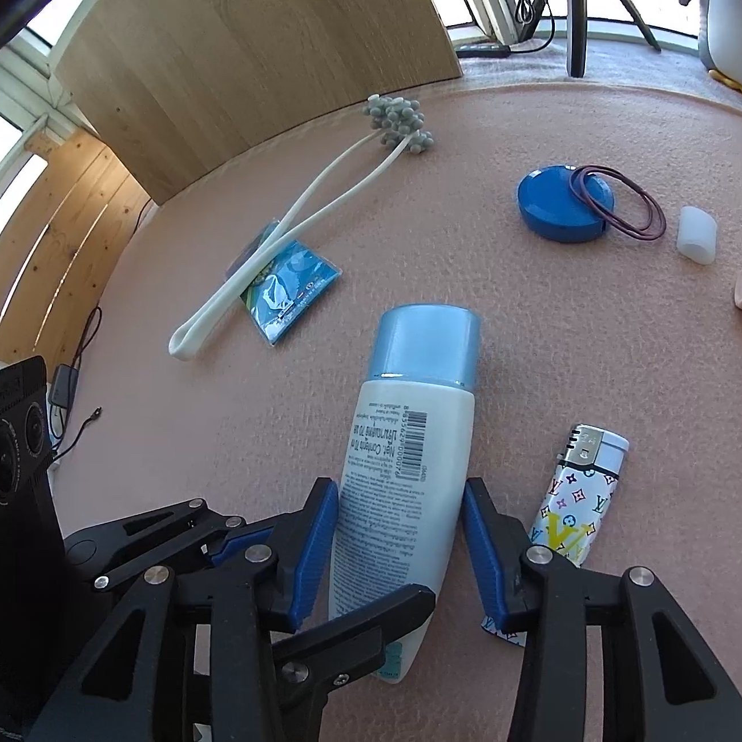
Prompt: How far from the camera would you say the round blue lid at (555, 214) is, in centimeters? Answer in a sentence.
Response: The range from the camera to the round blue lid at (555, 214) is 13.6 centimeters.

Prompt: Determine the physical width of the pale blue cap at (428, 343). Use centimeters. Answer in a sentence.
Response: The width across the pale blue cap at (428, 343) works out to 3.8 centimeters.

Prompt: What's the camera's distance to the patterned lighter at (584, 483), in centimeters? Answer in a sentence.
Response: The distance from the camera to the patterned lighter at (584, 483) is 10.4 centimeters.

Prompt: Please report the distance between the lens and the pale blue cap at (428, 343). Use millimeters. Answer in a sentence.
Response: Relative to the camera, the pale blue cap at (428, 343) sits at a depth of 123 millimeters.

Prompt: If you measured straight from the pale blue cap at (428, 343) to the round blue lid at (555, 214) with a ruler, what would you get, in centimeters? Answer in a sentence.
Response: The distance of the pale blue cap at (428, 343) from the round blue lid at (555, 214) is about 9.2 centimeters.

